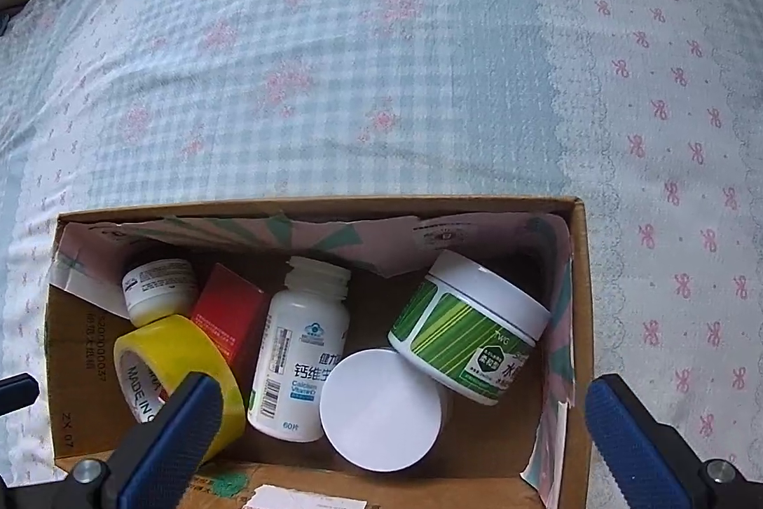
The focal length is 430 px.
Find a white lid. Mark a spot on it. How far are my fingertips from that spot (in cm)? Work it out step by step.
Where the fingertips would meet: pixel (404, 375), depth ≈ 12.9 cm
White lid: pixel (491, 291), depth ≈ 19.1 cm
Ahead = object depth - fingertip depth = 19.1 - 12.9 = 6.2 cm
Right of the fingertips ≈ 4.0 cm
Down from the fingertips ≈ -2.1 cm
Distance = √(ahead² + right² + down²) = √(6.2² + 4.0² + (-2.1)²) = 7.7 cm
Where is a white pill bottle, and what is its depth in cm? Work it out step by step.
Position in the image: (308, 320)
Edge pixels: (262, 340), (339, 359)
Apparent span = √((339 - 262)² + (359 - 340)²) = 79 px
True span ≈ 4.6 cm
Distance = focal length × true span / apparent span = 430 × 4.6 / 79 = 25.0 cm
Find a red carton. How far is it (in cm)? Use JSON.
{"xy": [230, 307], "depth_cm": 24.7}
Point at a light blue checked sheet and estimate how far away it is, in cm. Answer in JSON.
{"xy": [658, 47], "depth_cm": 25.3}
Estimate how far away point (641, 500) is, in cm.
7.5
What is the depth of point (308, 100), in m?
0.30
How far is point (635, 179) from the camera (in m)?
0.25
